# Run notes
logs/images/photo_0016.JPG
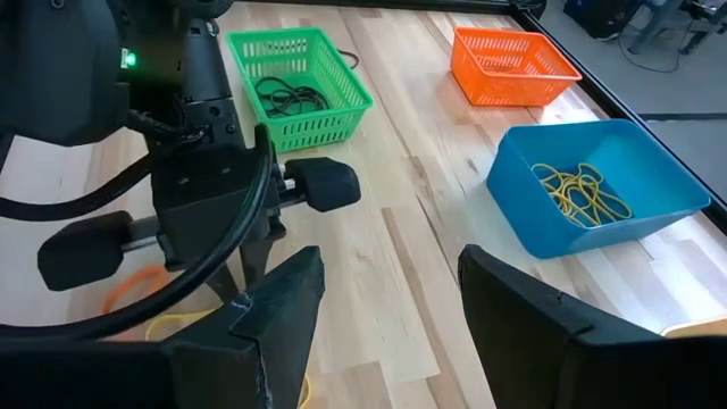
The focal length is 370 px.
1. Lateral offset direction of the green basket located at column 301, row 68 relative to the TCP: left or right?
Aligning the TCP with the green basket located at column 301, row 68 requires a shift to the left.
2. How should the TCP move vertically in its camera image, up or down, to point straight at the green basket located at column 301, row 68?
To point straight at the green basket located at column 301, row 68, the robot's hand shifts in its camera picture up.
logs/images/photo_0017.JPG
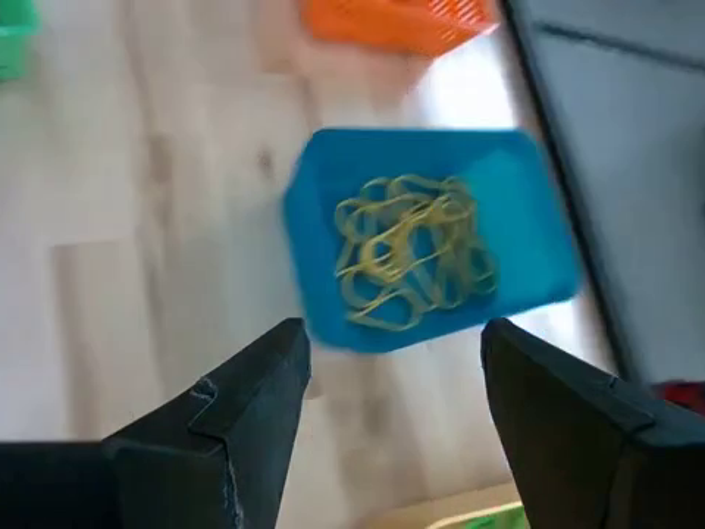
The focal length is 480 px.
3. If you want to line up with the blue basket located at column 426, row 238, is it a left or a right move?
To bring the tool in line with the blue basket located at column 426, row 238, nudge it right.
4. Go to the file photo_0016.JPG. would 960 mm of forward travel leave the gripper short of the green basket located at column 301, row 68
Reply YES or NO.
NO.
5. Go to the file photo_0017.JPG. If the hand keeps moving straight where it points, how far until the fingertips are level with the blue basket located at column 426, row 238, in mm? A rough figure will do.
The remaining forward travel before the fingers are even with the blue basket located at column 426, row 238 is 245 mm.
